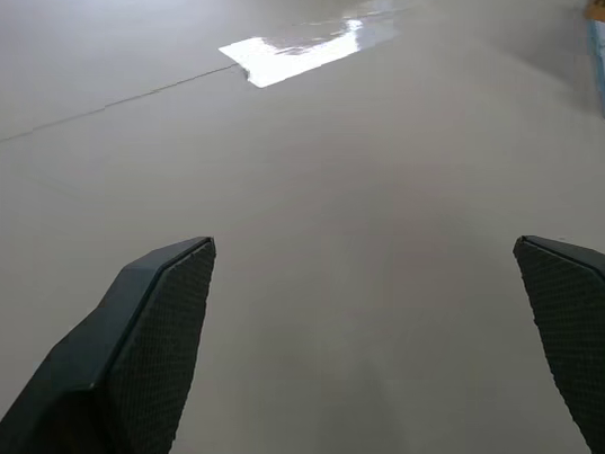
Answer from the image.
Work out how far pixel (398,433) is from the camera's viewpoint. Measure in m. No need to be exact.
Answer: 0.13 metres
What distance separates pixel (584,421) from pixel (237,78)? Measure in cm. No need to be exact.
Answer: 24 centimetres
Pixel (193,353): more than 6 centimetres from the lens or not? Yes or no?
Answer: yes
